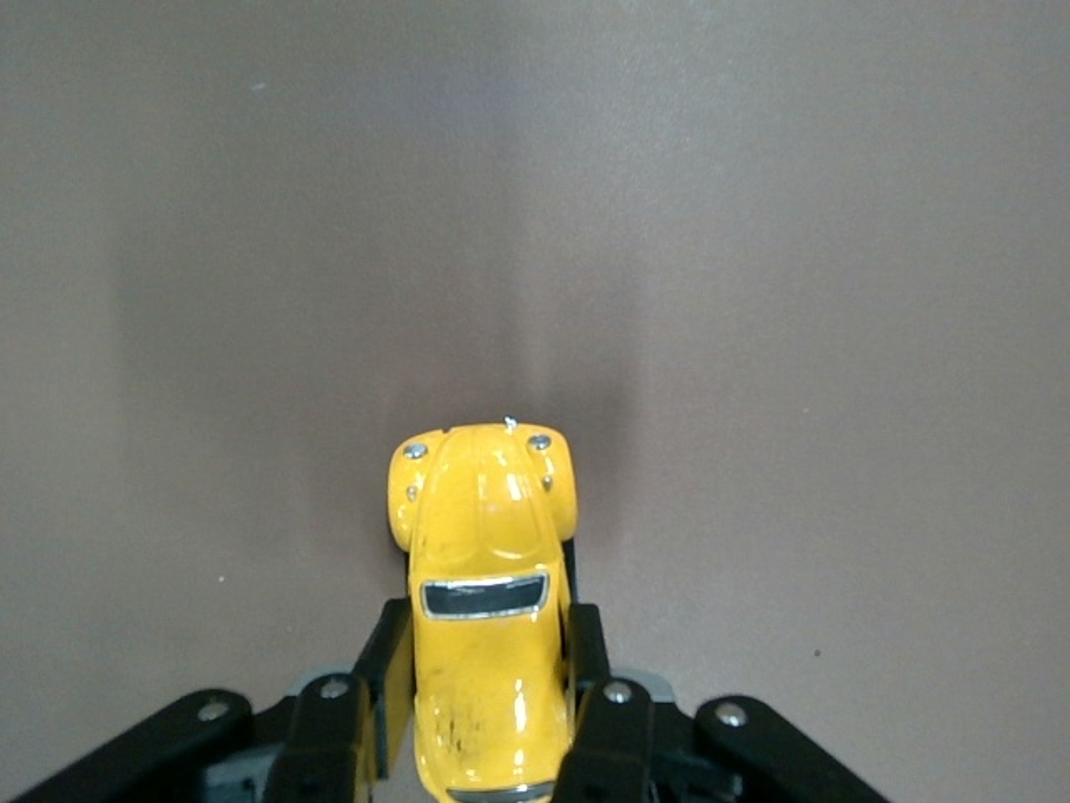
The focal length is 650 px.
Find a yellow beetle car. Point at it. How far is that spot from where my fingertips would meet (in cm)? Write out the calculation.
Where the fingertips would meet: at (496, 639), depth: about 16.4 cm
Yellow beetle car: at (482, 623), depth: about 14.3 cm
Ahead = object depth - fingertip depth = 14.3 - 16.4 = -2.1 cm
Right of the fingertips: about -0.2 cm
Down from the fingertips: about -1.1 cm
Straight-line distance = sqrt(ahead^2 + right^2 + down^2) = sqrt((-2.1)^2 + (-0.2)^2 + (-1.1)^2) = 2.4 cm
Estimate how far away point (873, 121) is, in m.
0.174
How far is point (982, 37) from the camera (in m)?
0.174
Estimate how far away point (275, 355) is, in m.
0.175
